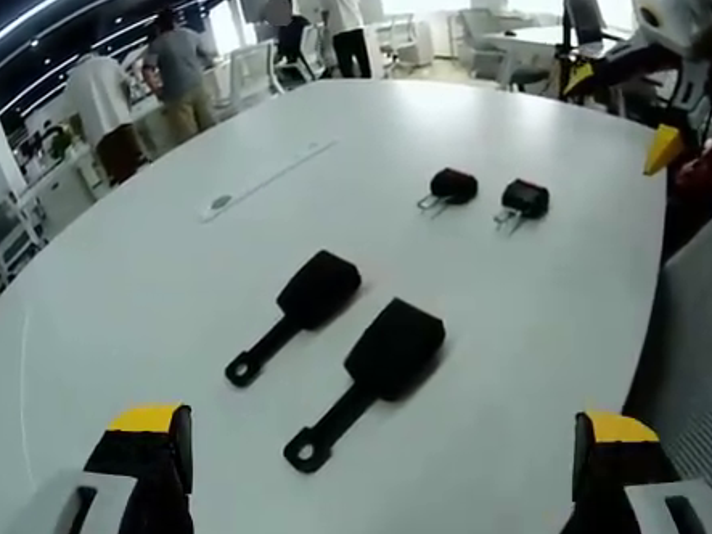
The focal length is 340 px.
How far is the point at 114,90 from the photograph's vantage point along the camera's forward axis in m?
1.847

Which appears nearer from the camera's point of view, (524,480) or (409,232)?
(524,480)

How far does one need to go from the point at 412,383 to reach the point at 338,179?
1.159 ft

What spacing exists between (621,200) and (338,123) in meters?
0.596

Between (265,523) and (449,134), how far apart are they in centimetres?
62.0

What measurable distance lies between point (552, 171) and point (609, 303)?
24.8 centimetres

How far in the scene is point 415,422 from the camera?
23.5 centimetres

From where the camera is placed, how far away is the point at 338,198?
47.4 centimetres

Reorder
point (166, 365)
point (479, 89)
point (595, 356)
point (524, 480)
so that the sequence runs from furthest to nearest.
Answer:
point (479, 89), point (166, 365), point (595, 356), point (524, 480)

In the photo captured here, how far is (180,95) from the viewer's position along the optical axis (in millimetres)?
2128

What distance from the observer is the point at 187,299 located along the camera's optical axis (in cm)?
38.6

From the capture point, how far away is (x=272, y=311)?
345mm

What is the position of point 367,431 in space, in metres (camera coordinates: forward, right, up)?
(0.237, 0.007, -0.125)

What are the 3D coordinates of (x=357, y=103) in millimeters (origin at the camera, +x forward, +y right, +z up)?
(807, 0, 420)

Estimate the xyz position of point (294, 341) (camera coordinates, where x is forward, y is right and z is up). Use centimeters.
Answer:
(31.2, -5.8, -7.1)

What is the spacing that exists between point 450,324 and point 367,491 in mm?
159

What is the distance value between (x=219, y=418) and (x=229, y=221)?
0.319 m

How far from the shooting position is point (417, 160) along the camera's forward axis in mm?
514

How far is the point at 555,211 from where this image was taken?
36.3 cm

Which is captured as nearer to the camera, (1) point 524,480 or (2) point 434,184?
(1) point 524,480

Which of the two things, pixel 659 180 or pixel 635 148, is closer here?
pixel 659 180

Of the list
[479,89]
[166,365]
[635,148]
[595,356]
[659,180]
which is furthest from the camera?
[479,89]

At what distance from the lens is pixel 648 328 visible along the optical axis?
230 mm
